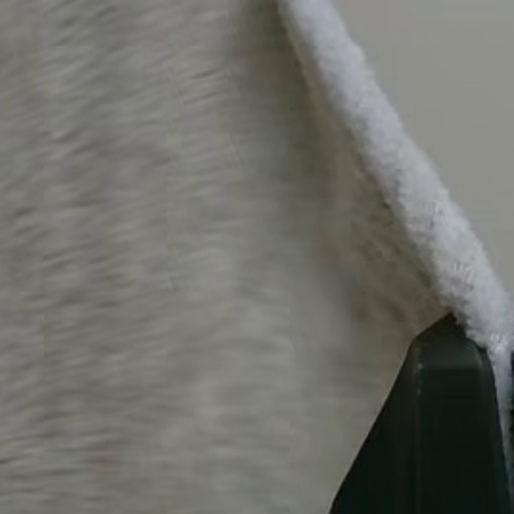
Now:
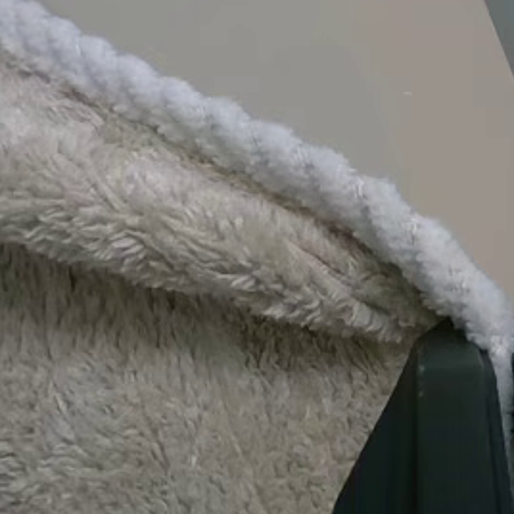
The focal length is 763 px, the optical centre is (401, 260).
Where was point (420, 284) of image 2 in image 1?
moved
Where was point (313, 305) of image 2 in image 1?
moved
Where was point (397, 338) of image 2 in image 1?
moved
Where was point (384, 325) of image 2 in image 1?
moved
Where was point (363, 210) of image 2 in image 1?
moved
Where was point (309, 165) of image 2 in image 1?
moved
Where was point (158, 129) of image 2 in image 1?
moved
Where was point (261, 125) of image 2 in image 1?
moved
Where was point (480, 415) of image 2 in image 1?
on the gripper
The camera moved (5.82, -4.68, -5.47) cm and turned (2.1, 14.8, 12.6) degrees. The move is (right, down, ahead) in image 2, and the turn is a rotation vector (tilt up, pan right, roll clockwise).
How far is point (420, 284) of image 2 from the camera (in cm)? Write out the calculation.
In image 1: it moved, so can't triangulate
Depth ≈ 8.3 cm
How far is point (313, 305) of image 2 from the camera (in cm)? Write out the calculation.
In image 1: it moved, so can't triangulate
Depth ≈ 8.8 cm
